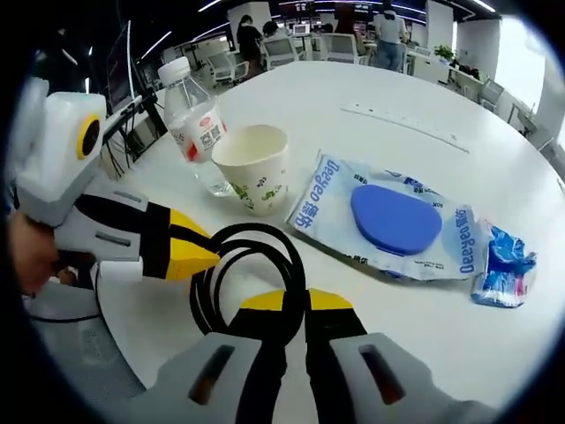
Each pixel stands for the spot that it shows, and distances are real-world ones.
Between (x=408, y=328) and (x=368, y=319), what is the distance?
42mm

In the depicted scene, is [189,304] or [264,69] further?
[264,69]

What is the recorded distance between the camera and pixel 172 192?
0.262 metres

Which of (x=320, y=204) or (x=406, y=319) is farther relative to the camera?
(x=320, y=204)

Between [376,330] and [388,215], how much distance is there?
0.116 m

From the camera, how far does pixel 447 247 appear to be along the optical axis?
14.4cm

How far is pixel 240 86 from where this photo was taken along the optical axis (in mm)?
584

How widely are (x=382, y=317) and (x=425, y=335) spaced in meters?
0.052

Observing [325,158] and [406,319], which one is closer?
[406,319]

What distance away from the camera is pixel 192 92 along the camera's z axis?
0.137 metres

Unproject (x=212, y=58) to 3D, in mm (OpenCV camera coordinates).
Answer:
(-1315, -2394, 2102)

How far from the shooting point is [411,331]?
113 millimetres

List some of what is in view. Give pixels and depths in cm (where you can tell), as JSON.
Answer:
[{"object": "wipes pack", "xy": [393, 221], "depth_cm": 17.2}, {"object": "pale strip", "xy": [415, 124], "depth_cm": 30.1}, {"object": "cup", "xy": [254, 168], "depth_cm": 14.6}, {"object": "small crumpled blue packet", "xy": [500, 265]}, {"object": "bottle", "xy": [198, 124], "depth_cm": 15.3}]

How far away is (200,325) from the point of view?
107mm

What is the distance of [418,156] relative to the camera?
0.241 meters

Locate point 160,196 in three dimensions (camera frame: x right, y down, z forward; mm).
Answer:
(-229, -16, 261)

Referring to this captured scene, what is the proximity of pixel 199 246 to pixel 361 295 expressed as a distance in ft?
0.492

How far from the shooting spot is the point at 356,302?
0.466 ft
